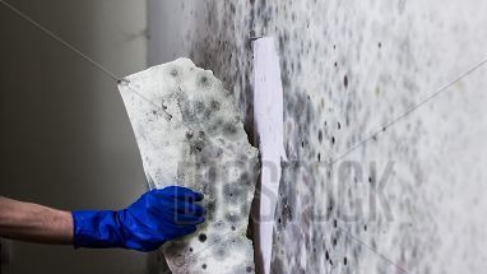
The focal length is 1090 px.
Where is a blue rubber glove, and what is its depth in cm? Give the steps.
Pixel: (140, 221)
Opposite edges: (74, 236), (202, 208)
Span in pixels = √((202 − 74)² + (236 − 208)²) = 131 px
True span ≈ 19.7 cm
Distance from the camera = focal length × true span ÷ span in pixels = 1090 × 19.7 ÷ 131 = 163.9 cm
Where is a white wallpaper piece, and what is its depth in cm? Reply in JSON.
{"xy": [210, 168], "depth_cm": 167.1}
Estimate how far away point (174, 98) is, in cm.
167.3
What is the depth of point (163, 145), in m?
1.669
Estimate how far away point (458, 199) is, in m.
1.209
